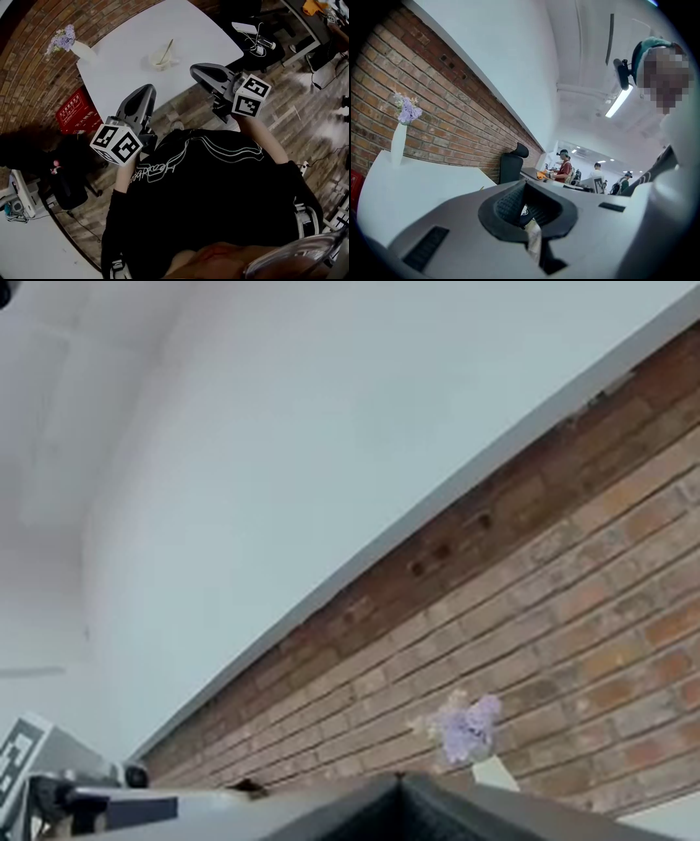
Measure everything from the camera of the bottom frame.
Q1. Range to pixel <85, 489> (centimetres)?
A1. I'd estimate 252.3 cm.

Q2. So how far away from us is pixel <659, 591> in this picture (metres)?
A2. Its depth is about 0.550 m.

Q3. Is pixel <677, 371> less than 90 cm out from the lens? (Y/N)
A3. Y

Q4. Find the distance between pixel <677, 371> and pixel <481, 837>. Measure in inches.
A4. I'd say 32.8 in.

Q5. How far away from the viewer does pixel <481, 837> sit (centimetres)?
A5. Roughly 6.9 cm.

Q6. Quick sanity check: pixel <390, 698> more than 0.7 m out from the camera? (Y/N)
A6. Y

